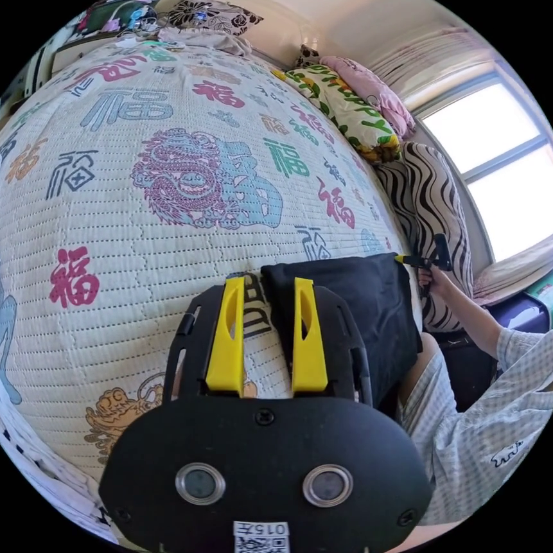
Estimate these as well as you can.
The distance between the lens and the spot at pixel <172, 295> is 15.5 cm.
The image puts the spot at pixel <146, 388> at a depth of 11.6 cm.
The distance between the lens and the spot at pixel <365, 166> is 89.1 cm.
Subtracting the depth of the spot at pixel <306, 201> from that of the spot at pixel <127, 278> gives -19.5 cm.
